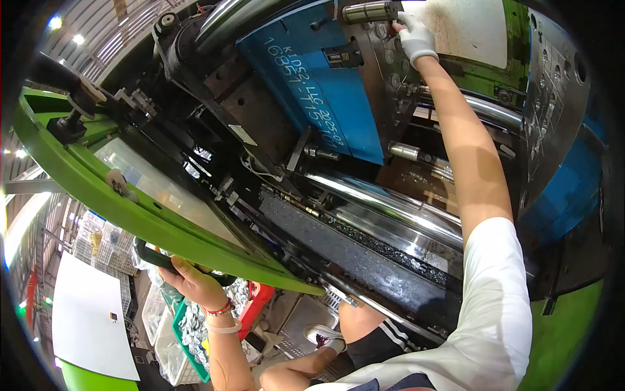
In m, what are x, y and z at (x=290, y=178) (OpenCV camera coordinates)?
(-0.048, -0.058, 0.516)

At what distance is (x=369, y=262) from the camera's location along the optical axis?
1.629ft

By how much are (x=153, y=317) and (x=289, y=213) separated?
4.581 ft

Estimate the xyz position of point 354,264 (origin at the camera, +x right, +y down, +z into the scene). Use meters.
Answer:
(0.122, 0.171, 0.510)

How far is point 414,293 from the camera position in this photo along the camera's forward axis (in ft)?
1.318

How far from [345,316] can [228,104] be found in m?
0.556

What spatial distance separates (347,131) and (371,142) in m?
0.057

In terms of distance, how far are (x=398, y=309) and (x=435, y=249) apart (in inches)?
6.78

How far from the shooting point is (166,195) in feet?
2.870

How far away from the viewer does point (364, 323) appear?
1.387 feet

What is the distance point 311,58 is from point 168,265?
0.374 m

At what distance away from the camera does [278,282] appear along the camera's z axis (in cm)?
32.8

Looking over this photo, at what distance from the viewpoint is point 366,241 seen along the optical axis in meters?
0.522

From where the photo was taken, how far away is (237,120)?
349 mm

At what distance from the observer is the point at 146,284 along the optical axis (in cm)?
194.2

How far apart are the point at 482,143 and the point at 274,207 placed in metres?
0.665

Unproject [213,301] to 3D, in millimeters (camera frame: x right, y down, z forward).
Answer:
(-141, 150, 248)

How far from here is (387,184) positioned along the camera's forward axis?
32.91 inches
